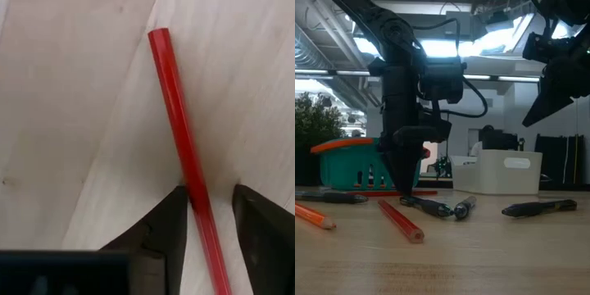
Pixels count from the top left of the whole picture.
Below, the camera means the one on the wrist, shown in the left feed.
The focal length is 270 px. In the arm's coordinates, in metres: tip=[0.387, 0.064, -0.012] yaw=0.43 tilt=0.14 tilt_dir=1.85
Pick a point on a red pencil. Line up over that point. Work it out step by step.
Red pencil: pixel (178, 115)
Where the gripper would land: (205, 196)
Offset right in the picture ≈ -0.011 m
Offset up in the picture ≈ 0.035 m
Picture right, in the arm's axes = (cos(yaw), sin(yaw)) = (cos(0.43), sin(0.43)) = (0.909, 0.417)
Picture up, in the arm's axes = (-sin(yaw), cos(yaw)) = (-0.417, 0.909)
Move = offset right · picture right + offset up · picture up = -0.011 · (0.909, 0.417) + 0.035 · (-0.417, 0.909) = (-0.025, 0.027) m
Target = tip + move = (0.387, 0.064) + (-0.025, 0.027) = (0.362, 0.091) m
Length of the move = √((-0.025)² + 0.027²) = 0.037 m
Already lined up (within 0.02 m)? 0.037 ≥ 0.02, so no
